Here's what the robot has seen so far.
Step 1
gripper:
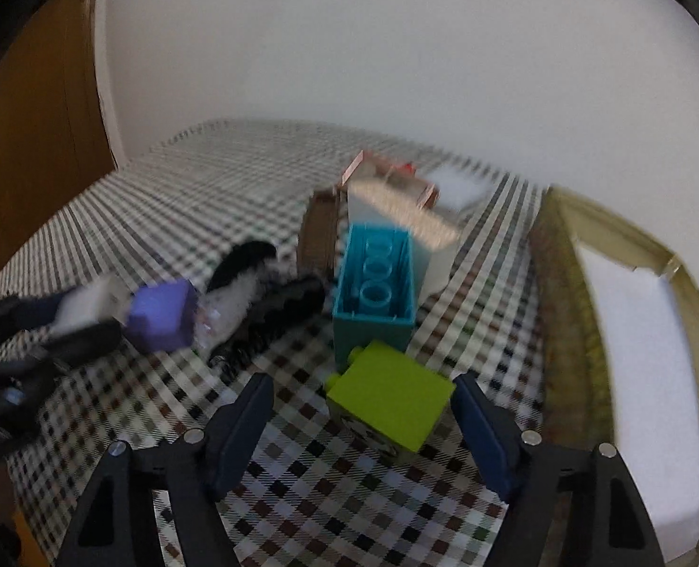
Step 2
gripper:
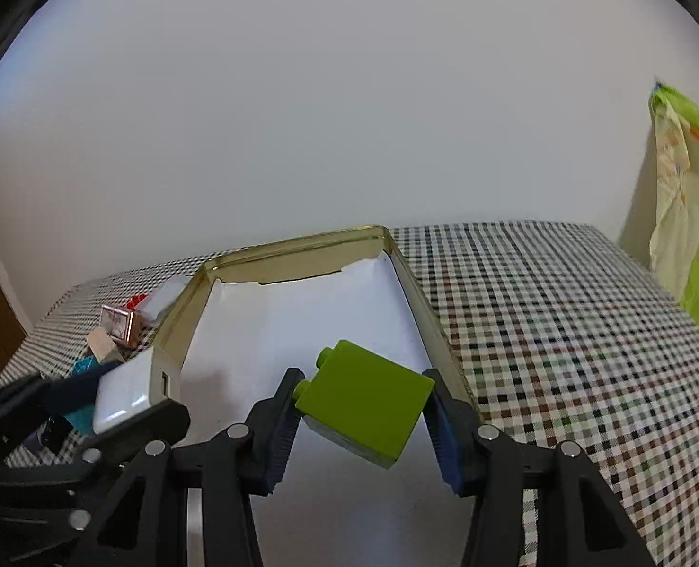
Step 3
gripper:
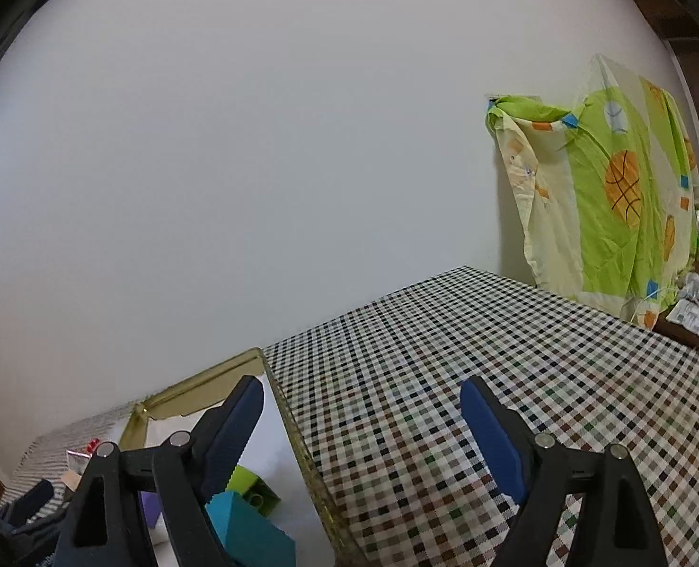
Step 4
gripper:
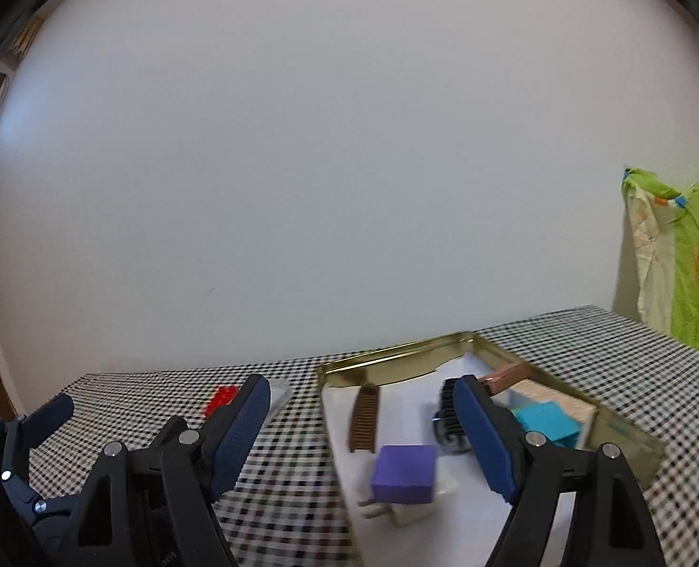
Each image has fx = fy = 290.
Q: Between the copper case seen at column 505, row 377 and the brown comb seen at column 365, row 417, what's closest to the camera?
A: The copper case.
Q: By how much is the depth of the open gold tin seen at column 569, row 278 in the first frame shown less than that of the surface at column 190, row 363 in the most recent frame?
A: 13.0 inches.
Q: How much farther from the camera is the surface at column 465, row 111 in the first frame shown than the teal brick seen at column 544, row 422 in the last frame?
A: 7.2 inches.
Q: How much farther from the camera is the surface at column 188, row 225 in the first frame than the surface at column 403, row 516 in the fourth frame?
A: 3.4 inches.
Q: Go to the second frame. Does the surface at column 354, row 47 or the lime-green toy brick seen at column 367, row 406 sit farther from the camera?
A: The surface at column 354, row 47.
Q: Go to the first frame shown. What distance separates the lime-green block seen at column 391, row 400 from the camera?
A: Approx. 3.7 inches.
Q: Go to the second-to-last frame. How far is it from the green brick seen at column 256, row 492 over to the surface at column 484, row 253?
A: Approx. 19.9 inches.
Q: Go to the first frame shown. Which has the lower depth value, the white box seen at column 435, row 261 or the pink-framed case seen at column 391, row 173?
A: The white box.
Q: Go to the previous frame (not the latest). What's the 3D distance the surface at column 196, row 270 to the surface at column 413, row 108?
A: Approx. 16.4 inches.
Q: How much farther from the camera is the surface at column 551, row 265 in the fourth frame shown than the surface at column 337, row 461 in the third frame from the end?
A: 11.6 inches.
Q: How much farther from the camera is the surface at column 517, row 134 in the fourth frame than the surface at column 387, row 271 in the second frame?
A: 4.4 inches.
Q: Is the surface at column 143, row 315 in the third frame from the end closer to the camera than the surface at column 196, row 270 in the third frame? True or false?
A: True.
